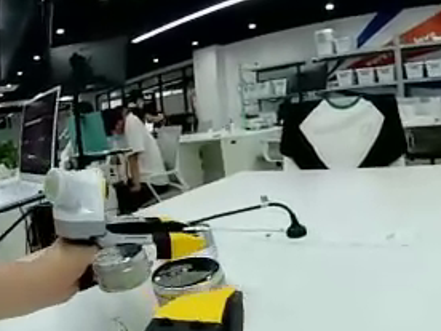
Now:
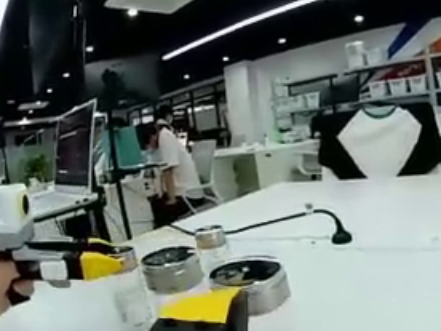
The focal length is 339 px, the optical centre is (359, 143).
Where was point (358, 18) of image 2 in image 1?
[329, 6]
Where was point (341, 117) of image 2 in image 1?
[306, 106]
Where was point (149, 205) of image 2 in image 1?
[114, 192]
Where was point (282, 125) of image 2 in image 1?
[248, 111]
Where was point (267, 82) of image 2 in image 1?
[235, 67]
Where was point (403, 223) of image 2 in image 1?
[362, 217]
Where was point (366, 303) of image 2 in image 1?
[320, 300]
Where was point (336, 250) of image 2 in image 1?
[292, 244]
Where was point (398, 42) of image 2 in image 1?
[368, 31]
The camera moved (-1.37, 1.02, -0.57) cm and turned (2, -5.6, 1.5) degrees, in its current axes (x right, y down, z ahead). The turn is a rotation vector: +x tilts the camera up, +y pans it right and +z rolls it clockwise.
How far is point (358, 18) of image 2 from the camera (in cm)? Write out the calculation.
In image 1: (329, 6)
Lens distortion: too large to triangulate
Depth ≈ 523.7 cm
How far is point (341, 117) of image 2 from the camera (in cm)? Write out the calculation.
In image 1: (306, 106)
Lens distortion: small
With the camera's turn undone = (306, 106) rotated by (-2, 5.6, -1.5) degrees = (339, 119)
Disparity in x = 339 - 341 = -2 px, too small to triangulate
Depth ≈ 134.3 cm
